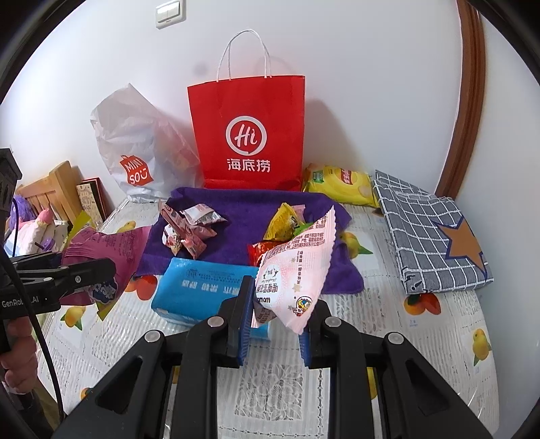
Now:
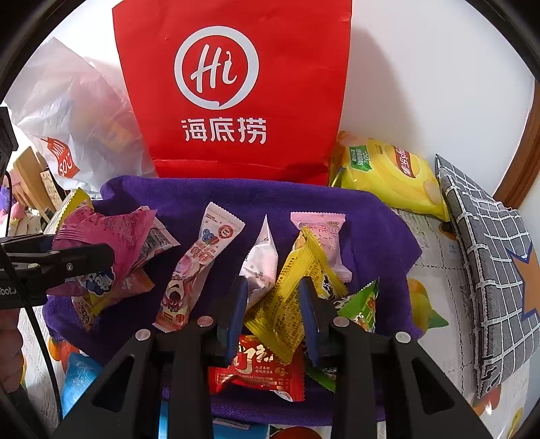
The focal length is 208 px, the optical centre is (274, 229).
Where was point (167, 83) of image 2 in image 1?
[221, 139]
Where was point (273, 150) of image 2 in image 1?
[272, 175]
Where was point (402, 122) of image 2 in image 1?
[348, 153]
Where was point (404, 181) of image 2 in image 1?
[345, 187]
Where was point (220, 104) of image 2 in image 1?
[248, 153]
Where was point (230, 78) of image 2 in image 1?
[253, 141]
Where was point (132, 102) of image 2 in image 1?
[198, 145]
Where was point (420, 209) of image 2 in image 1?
[358, 202]
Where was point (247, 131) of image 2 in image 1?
[261, 166]
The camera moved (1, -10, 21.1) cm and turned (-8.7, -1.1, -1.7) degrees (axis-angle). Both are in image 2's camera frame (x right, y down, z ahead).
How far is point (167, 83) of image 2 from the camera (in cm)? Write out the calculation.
In image 1: (221, 139)
Lens distortion: too large to triangulate
Estimated depth ≈ 14.7 cm
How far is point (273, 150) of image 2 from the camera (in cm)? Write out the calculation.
In image 1: (272, 175)
Lens distortion: small
Corrected for the turn = (272, 175) rotated by (8.7, 1.1, 1.7) degrees = (278, 140)
Parallax in y = 140 − 150 = -10 px
Pixels from centre = 140 − 229 = -89 px
Depth = (focal length × move down − pixels from centre × move ahead) ÷ parallax = (208 × (-10) − (-89) × 21.1) ÷ (-10) = (-2080 − (-1877.9)) ÷ (-10) = -202.1 ÷ (-10) = 20.2 cm
